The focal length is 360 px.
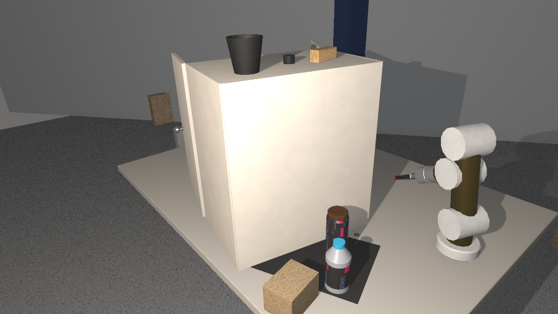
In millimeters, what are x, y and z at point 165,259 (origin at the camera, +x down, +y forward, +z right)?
(586, 2064, -650)

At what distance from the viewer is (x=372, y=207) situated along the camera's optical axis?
1280 millimetres

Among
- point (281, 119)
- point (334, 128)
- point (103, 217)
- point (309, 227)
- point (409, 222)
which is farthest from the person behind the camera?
point (103, 217)

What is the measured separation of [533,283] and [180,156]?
1873 mm

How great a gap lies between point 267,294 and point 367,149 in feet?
1.647

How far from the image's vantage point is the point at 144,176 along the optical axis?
1.548 metres

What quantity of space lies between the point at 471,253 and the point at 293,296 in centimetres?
53.6

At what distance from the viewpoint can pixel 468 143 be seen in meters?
0.913

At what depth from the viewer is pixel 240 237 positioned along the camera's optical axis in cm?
96.8

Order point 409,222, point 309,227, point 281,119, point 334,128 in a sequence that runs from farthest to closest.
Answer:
point 409,222 > point 309,227 > point 334,128 > point 281,119

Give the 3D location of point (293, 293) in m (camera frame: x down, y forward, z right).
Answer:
(0.313, 0.826, 0.032)

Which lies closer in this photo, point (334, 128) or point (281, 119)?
point (281, 119)

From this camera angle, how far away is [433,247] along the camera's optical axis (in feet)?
3.529

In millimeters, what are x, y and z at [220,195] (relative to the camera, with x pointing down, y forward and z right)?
(108, 1001, -163)

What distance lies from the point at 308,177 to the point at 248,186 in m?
0.181

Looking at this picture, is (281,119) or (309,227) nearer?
(281,119)

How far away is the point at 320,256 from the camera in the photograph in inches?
41.41

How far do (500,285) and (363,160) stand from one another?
4.278 feet

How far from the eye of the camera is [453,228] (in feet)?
3.274

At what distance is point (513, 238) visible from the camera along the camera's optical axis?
1105 millimetres

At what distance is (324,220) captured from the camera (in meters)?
1.093

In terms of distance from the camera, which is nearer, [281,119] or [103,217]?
[281,119]

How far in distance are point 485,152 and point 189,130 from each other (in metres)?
0.850
